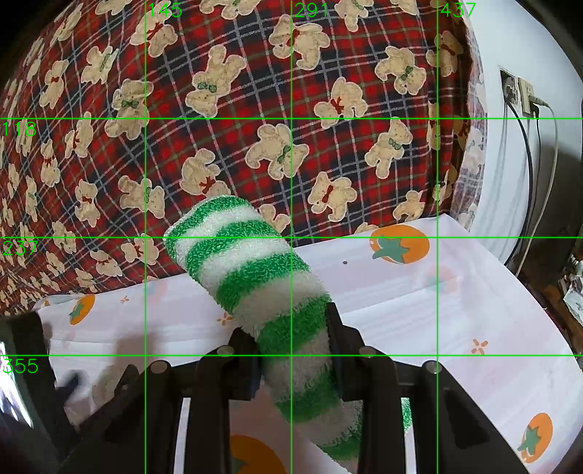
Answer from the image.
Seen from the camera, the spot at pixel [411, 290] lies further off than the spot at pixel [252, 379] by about 15.7 centimeters.
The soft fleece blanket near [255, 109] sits 20.8 centimeters from the camera.
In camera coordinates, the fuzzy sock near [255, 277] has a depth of 10.3 centimeters.
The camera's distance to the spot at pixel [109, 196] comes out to 21.8 centimeters.
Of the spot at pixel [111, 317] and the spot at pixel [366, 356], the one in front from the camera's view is the spot at pixel [366, 356].
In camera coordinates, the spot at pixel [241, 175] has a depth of 25.5 centimeters.
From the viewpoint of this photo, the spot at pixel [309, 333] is 9.2 centimeters away.
